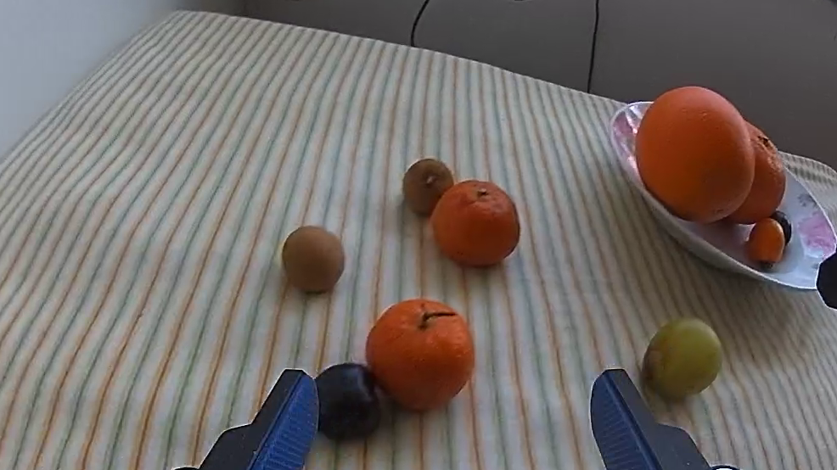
Do you have the kiwi in sight? (Y/N) Y
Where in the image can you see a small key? Not in this picture
At which pixel can you see a mandarin, and how far away, in inches? [421, 355], 6.4in
Where in the image can you see a dark plum? [349, 401]
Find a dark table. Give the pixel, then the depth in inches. No dark table in this image
